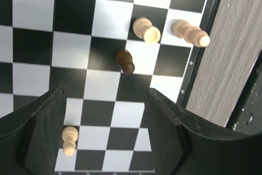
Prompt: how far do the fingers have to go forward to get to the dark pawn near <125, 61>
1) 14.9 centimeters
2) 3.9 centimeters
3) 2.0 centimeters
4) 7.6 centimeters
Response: 2)

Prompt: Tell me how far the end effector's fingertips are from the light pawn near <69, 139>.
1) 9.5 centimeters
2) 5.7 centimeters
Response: 1)

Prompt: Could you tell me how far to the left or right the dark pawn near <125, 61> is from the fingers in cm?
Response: 1.7 centimeters right.

